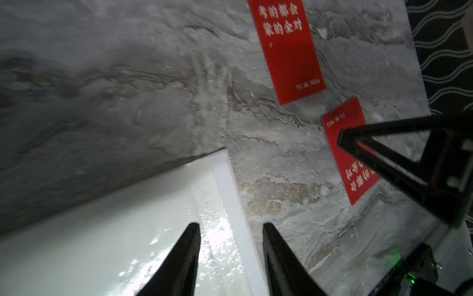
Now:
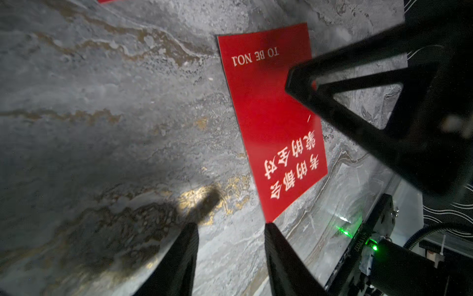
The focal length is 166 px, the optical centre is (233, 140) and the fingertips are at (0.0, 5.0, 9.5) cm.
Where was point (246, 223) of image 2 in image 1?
[317, 212]
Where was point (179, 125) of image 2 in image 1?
[295, 152]
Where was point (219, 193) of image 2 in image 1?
[306, 190]
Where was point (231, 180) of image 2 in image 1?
[311, 186]
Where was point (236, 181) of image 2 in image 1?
[313, 187]
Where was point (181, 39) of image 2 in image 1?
[300, 117]
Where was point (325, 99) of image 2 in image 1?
[370, 155]
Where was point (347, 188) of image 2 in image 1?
[385, 221]
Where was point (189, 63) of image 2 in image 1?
[301, 127]
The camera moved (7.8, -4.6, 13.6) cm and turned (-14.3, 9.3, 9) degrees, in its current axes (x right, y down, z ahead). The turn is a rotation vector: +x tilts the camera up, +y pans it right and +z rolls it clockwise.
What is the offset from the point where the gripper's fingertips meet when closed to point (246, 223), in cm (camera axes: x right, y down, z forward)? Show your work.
Match in image 1: (317, 212)
Lens distortion: small
Corrected for the turn = (317, 212) rotated by (14.3, -9.3, -9) degrees = (287, 154)
Disparity in y = 154 - 223 = -69 px
Pixels from centre = 154 - 140 = 14 px
Depth = (focal length * move down - pixels from centre * move ahead) / disparity = (166 * (-4.6) - 14 * 13.6) / (-69) = (-763.6 - 190.4) / (-69) = -954 / (-69) = 13.8 cm
Right of the camera: about 1.1 cm
Down from the camera: about 6.5 cm
Offset = (right, down, depth) - fingertips = (1.1, 6.5, 13.8) - (0.0, 5.0, 9.5) = (1.1, 1.5, 4.3) cm
Is that point where the fingertips would close? no
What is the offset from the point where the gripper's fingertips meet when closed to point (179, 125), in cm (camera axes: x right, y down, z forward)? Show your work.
Match in image 1: (295, 152)
Lens distortion: small
Corrected for the turn = (295, 152) rotated by (14.3, -9.3, -9) degrees = (265, 103)
Disparity in x = 265 - 179 = 86 px
Pixels from centre = 265 - 233 = 32 px
Depth = (focal length * move right - pixels from centre * move ahead) / disparity = (166 * 7.8 - 32 * 13.6) / 86 = (1294.8 - 435.2) / 86 = 859.6 / 86 = 10.0 cm
Right of the camera = (x - centre x) * depth / focal length = (179 - 233) * 10.0 / 166 = -3.3 cm
Down from the camera = (y - centre y) * depth / focal length = (125 - 140) * 10.0 / 166 = -0.9 cm
Offset = (right, down, depth) - fingertips = (-3.3, -0.9, 10.0) - (0.0, 5.0, 9.5) = (-3.3, -5.9, 0.5) cm
Is that point where the fingertips would close? no
